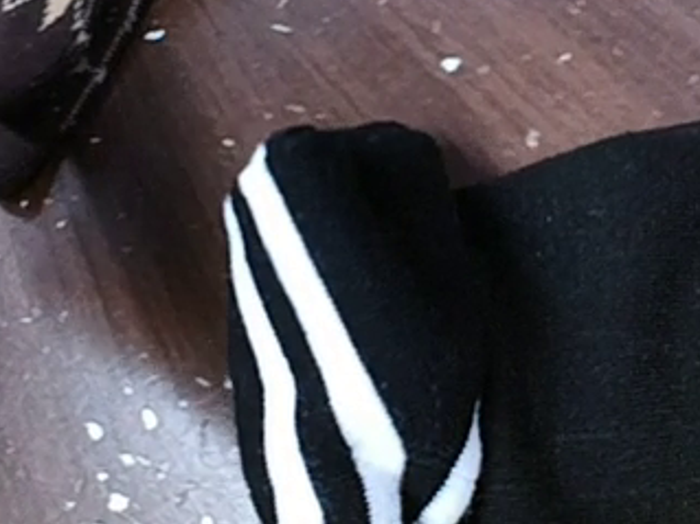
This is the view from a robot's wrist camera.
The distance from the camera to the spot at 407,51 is 134 millimeters.
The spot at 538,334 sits 106 millimeters from the camera.
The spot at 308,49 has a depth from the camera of 143 millimeters.
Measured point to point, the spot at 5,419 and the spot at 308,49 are 100 millimeters apart.
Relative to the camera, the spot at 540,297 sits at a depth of 108 millimeters.
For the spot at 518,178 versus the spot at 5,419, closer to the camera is the spot at 518,178.
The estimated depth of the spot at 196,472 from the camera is 124 millimeters.
